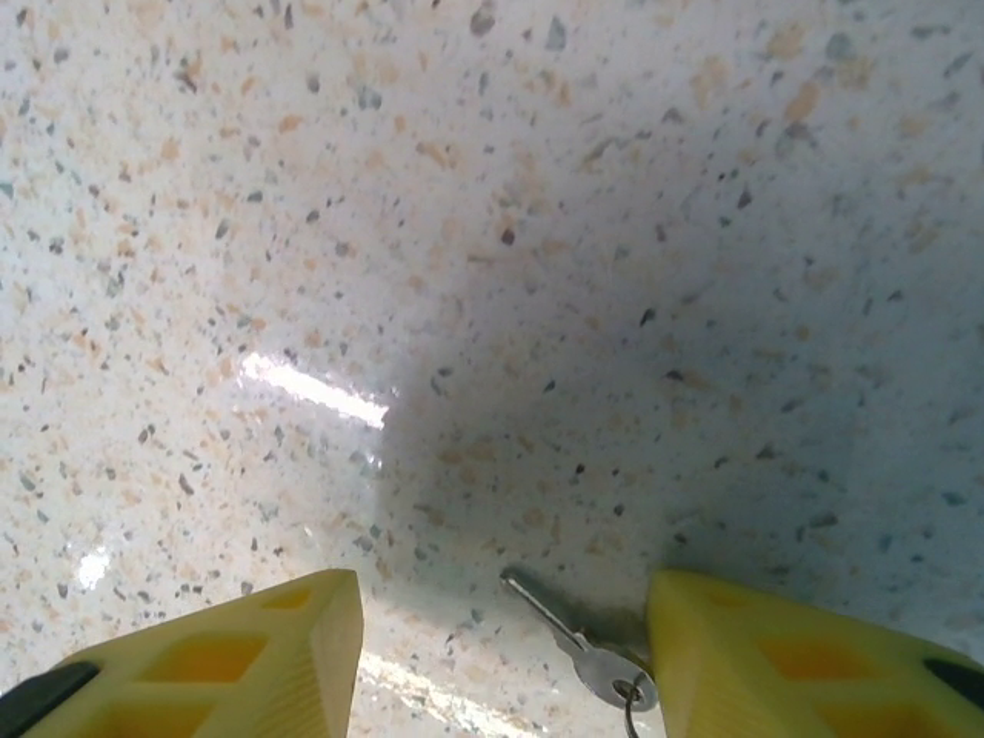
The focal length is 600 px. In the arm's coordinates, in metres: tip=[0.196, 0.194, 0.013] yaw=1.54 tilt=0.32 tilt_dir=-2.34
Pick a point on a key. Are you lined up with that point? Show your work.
Key: at (572, 635)
Where the gripper would land: (511, 577)
Gap right in the picture ≈ 0.010 m
Gap up in the picture ≈ -0.010 m
Picture right, in the arm's axes = (cos(yaw), sin(yaw)) = (cos(1.54), sin(1.54)) = (0.031, 1.000)
Picture up, in the arm's axes = (-sin(yaw), cos(yaw)) = (-1.000, 0.031)
Move = gap right · picture right + gap up · picture up = 0.010 · (0.031, 1.000) + (-0.010) · (-1.000, 0.031) = (0.010, 0.010) m
Target = tip + move = (0.196, 0.194) + (0.010, 0.010) = (0.206, 0.204) m
Distance to move = √(0.010² + 0.010²) = 0.014 m
Lined up (within 0.02 m)? 0.014 < 0.02, so yes
